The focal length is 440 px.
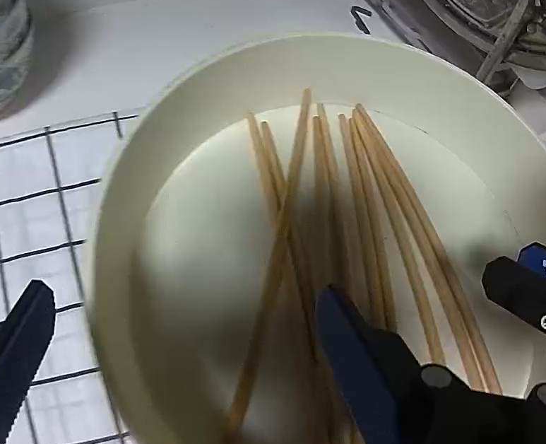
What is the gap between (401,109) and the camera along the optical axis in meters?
0.297

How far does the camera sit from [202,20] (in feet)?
1.175

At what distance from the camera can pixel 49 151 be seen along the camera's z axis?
9.86 inches

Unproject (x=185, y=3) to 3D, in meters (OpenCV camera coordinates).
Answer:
(-0.077, -0.207, 0.366)

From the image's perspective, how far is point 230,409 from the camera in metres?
0.198

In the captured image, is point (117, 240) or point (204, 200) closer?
point (117, 240)

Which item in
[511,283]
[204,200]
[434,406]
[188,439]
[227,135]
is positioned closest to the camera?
[434,406]

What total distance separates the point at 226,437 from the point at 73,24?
13.86 inches

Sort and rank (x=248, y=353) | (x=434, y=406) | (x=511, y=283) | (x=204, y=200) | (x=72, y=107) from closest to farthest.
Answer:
(x=434, y=406) < (x=511, y=283) < (x=248, y=353) < (x=204, y=200) < (x=72, y=107)

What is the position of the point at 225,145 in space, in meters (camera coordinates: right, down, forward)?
(-0.029, -0.048, 0.265)

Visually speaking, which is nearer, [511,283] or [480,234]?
[511,283]

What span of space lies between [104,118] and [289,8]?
0.231m

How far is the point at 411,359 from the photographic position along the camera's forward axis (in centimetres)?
9.0

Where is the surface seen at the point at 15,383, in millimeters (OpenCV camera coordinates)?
(-54, 38, 78)

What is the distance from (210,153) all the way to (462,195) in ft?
0.583

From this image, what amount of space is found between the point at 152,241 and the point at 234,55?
0.113 meters

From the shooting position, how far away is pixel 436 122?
0.295 metres

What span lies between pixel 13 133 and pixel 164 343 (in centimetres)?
19.2

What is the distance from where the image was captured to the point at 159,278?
0.723 feet

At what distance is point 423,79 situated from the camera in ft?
0.900

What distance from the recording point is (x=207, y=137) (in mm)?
260

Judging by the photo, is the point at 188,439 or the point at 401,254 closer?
the point at 188,439

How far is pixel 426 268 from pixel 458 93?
0.119 m
